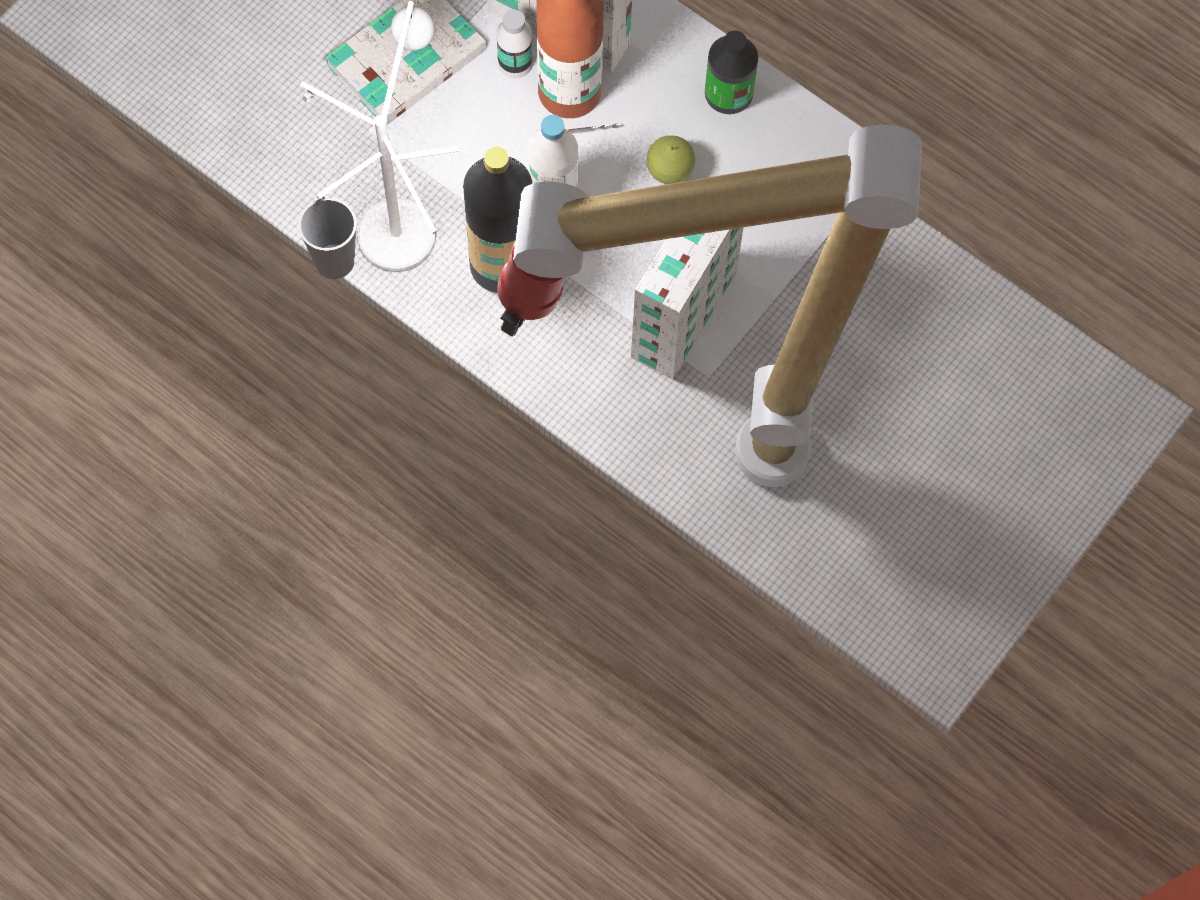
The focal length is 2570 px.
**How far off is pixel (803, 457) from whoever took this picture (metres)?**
3.34

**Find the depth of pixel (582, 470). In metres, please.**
4.08

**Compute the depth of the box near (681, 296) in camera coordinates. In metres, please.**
3.21

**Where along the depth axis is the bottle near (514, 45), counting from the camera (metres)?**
3.49

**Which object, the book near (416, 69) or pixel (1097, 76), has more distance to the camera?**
pixel (1097, 76)

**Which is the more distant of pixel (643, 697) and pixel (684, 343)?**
pixel (643, 697)

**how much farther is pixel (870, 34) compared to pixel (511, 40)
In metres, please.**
0.88

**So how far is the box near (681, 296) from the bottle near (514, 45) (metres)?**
0.50

